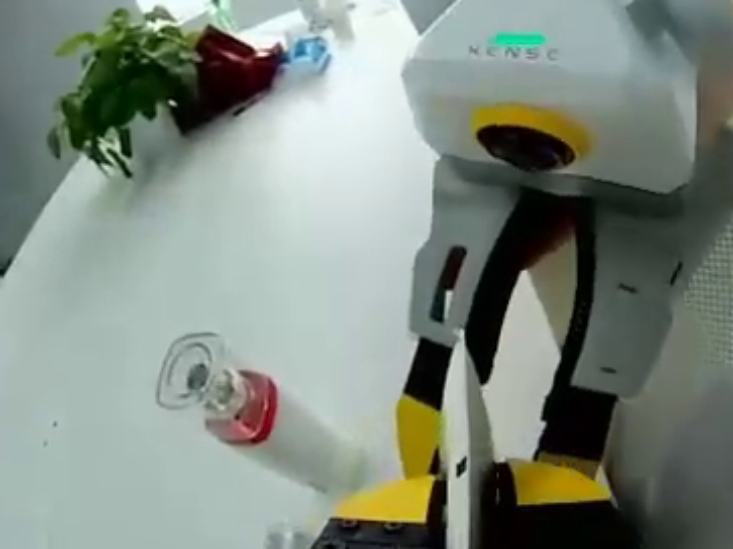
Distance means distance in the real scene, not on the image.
- Pixel 330,120 is how far from pixel 705,459?
- 66.8cm
- Which sits further from the lens, pixel 606,210 or pixel 101,190?
- pixel 101,190
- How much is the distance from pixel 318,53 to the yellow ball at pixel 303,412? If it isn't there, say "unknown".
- unknown
